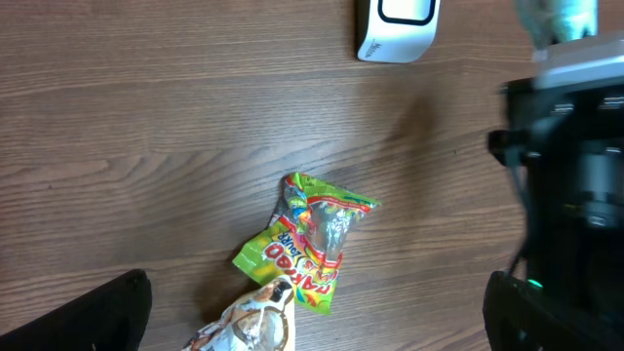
Given 30 cm, is the spot at (465, 174) nearer the camera than that? True or false?
False
Given 9.8 cm, is the spot at (556, 142) nearer the camera than that? True or false?
False
Given 6 cm, is the spot at (140, 287) nearer the camera than that? True or false?
False
Given 21 cm, is the spot at (377, 185) nearer the camera than that? True or false?
False
Given 92 cm, is the spot at (344, 30) nearer the camera than that? True or false?
True
Given 55 cm, is the spot at (76, 250) nearer the camera than that? True or false?
True
